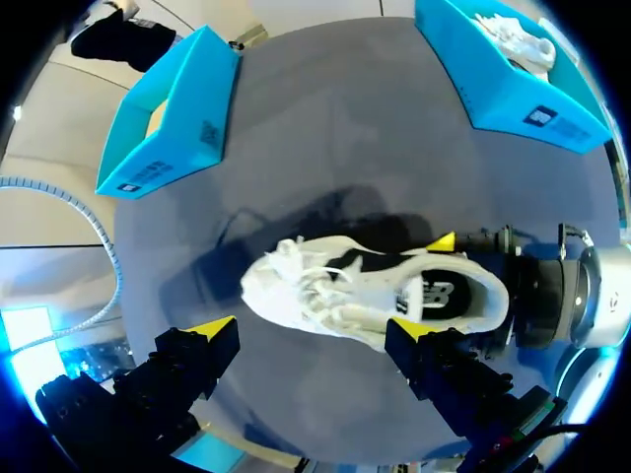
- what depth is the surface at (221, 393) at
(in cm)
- 33.2 cm
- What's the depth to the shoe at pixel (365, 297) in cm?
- 16.3 cm
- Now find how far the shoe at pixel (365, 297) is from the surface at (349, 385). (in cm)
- 19.5 cm
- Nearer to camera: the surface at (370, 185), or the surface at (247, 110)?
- the surface at (370, 185)
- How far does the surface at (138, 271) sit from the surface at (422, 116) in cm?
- 70.4 cm
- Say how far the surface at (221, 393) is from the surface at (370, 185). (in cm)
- 49.4 cm
